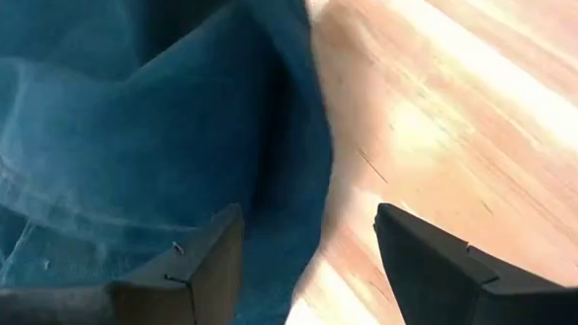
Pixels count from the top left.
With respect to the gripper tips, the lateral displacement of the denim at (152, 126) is 0.072 m to the left.
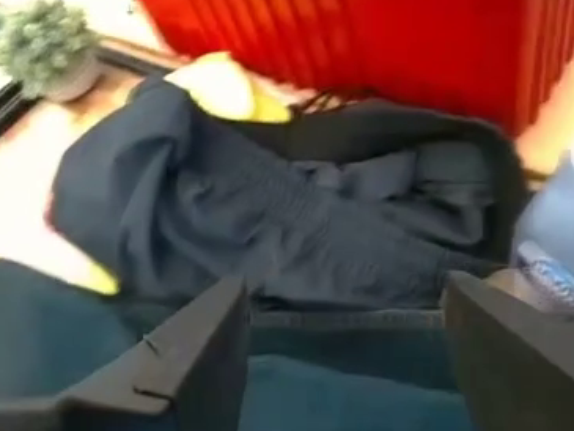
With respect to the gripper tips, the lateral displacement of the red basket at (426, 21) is 0.087 m to the right.
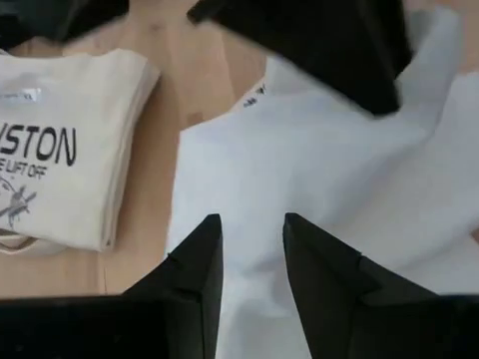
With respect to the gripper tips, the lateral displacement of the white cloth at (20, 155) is 0.202 m to the left.
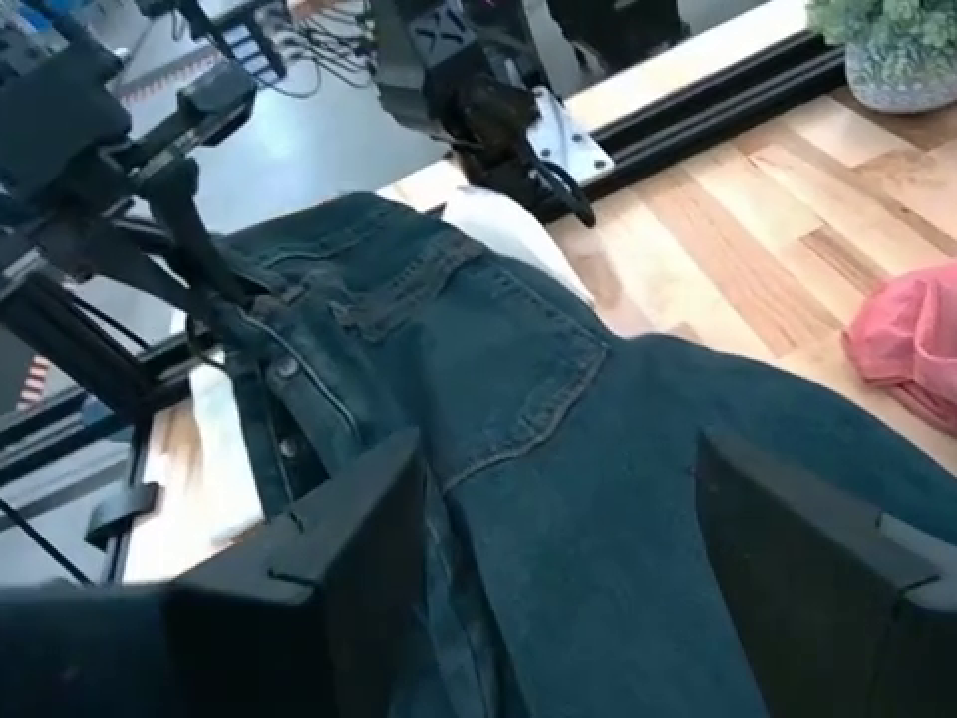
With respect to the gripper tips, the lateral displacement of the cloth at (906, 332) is 0.183 m to the right.
